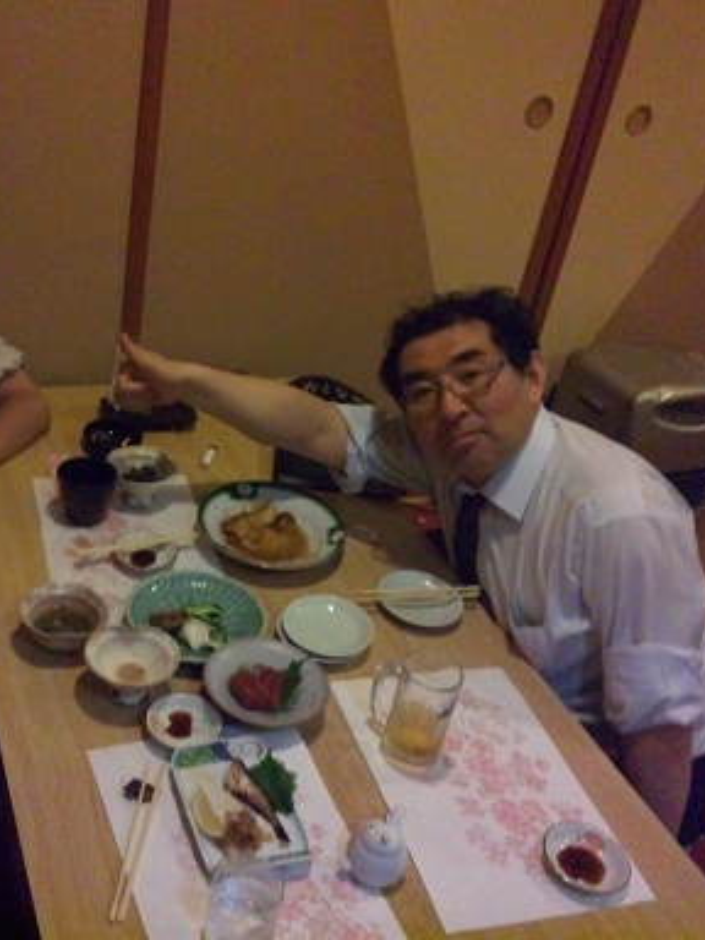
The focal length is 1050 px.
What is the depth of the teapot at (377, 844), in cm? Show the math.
Edges: (391, 810), (390, 887)
True size ≈ 8.4 cm
Size in the image = sqrt((391 - 390)^2 + (887 - 810)^2) = 77 px
Distance from the camera = focal length * true size / size in the image = 1050 * 8.4 / 77 = 114.5 cm
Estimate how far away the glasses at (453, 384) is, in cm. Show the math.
Edges: (401, 402), (500, 372)
True size ≈ 13.2 cm
Size in the image = sqrt((500 - 401)^2 + (402 - 372)^2) = 103 px
Distance from the camera = focal length * true size / size in the image = 1050 * 13.2 / 103 = 134.6 cm
